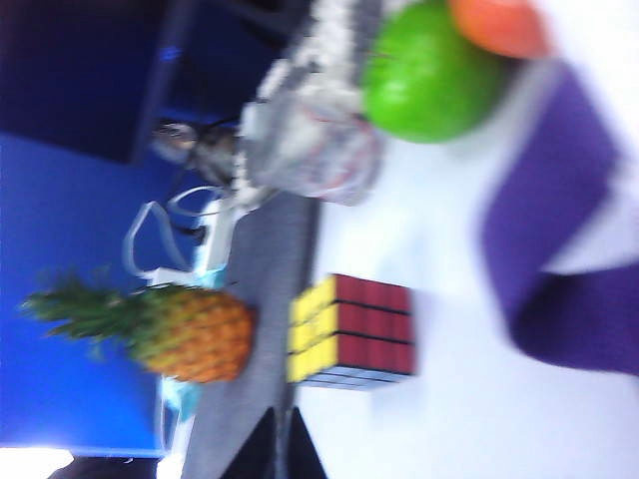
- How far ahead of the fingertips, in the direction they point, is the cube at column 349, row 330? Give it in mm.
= 139
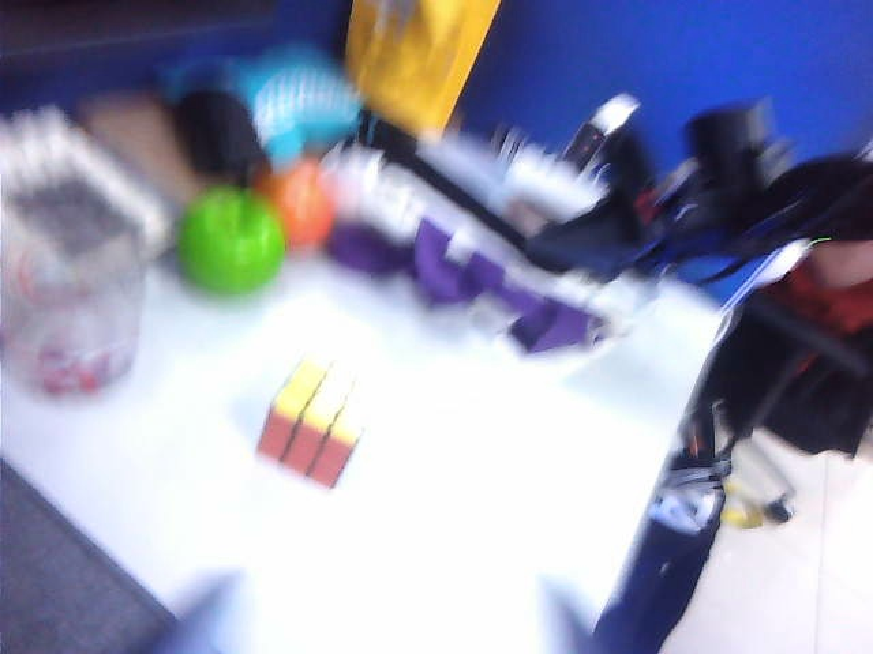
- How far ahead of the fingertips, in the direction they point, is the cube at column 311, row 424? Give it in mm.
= 231
